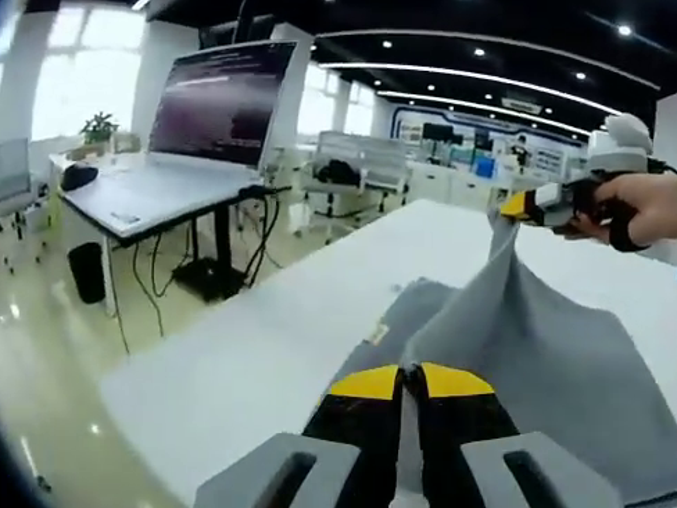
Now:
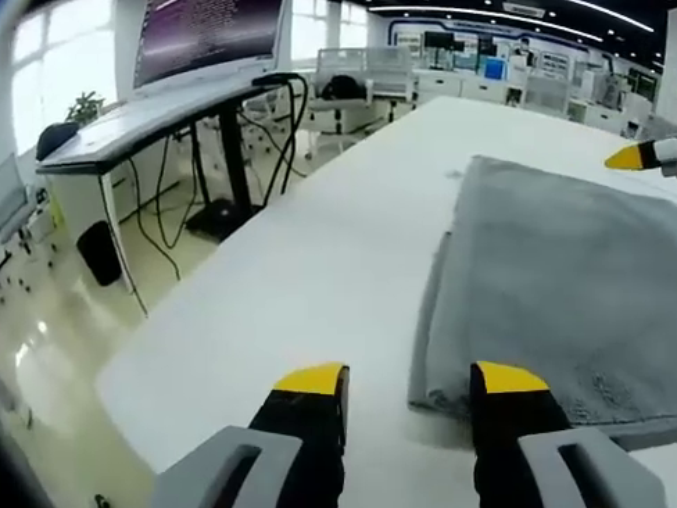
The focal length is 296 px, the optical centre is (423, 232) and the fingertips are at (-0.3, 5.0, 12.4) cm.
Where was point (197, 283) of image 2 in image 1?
[184, 343]
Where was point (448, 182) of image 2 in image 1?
[389, 295]
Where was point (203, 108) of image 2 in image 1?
[200, 210]
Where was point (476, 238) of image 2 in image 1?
[388, 347]
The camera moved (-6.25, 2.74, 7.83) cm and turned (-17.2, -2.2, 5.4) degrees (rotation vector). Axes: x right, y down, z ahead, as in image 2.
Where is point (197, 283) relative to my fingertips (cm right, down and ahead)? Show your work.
In image 1: (184, 343)
Lens distortion: too large to triangulate
Depth by eye ≈ 16.8 cm
Right of the camera ≈ -16.7 cm
Down from the camera ≈ 3.8 cm
Offset = (right, down, depth) - fingertips = (-16.7, 3.8, 16.8) - (-0.3, 5.0, 12.4) = (-16.4, -1.2, 4.4) cm
If I closed now, would that point be between the fingertips? no
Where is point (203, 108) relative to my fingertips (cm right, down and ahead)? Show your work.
In image 1: (200, 210)
Lens distortion: too large to triangulate
Depth by eye ≈ 19.6 cm
Right of the camera ≈ -20.2 cm
Down from the camera ≈ -11.3 cm
Offset = (right, down, depth) - fingertips = (-20.2, -11.3, 19.6) - (-0.3, 5.0, 12.4) = (-19.9, -16.3, 7.2) cm
If I closed now, would that point be between the fingertips? no
